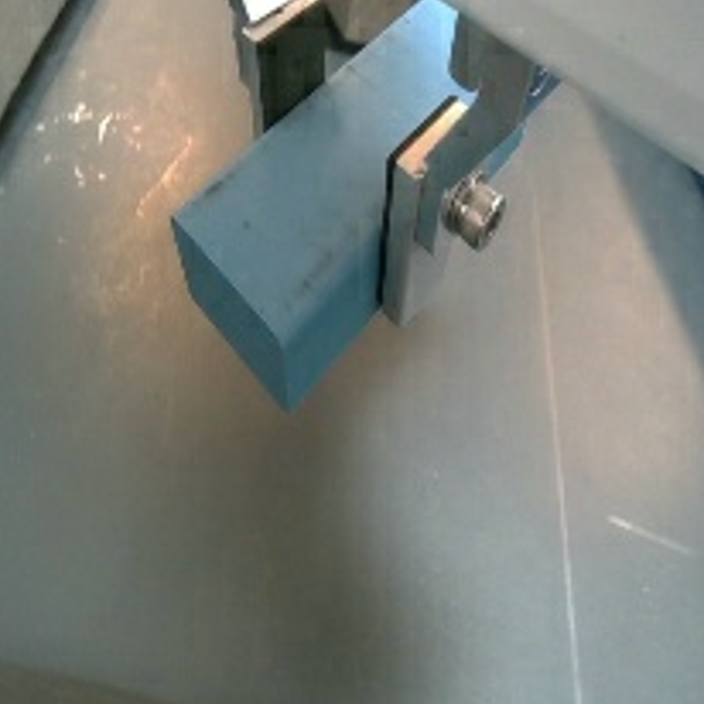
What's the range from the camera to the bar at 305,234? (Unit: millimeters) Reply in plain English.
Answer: Looking through the camera, the bar at 305,234 is about 133 millimeters away.
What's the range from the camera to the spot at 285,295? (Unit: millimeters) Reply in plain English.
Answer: Looking through the camera, the spot at 285,295 is about 125 millimeters away.
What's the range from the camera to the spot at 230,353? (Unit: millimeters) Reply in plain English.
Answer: Looking through the camera, the spot at 230,353 is about 204 millimeters away.
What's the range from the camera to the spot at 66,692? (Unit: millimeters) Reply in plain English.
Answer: Looking through the camera, the spot at 66,692 is about 143 millimeters away.
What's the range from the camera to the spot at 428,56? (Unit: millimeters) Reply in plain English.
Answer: Looking through the camera, the spot at 428,56 is about 164 millimeters away.
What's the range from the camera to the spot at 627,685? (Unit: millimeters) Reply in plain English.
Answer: Looking through the camera, the spot at 627,685 is about 172 millimeters away.
